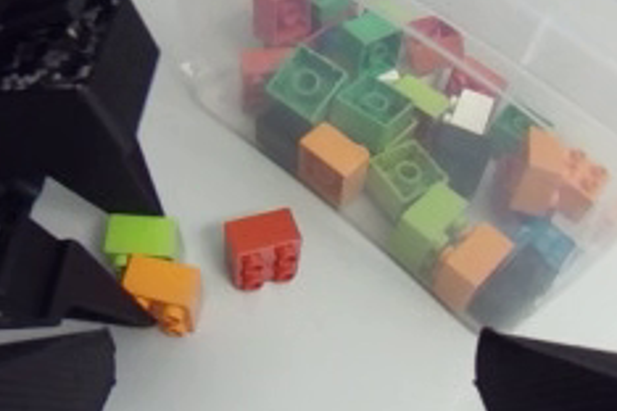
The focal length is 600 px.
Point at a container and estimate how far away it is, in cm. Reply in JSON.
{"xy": [489, 38], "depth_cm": 15.3}
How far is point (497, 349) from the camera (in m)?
0.097
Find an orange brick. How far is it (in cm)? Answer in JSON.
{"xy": [330, 154], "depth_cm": 28.1}
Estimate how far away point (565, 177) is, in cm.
17.8
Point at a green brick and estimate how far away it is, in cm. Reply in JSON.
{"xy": [407, 172], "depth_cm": 24.3}
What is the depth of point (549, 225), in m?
0.197
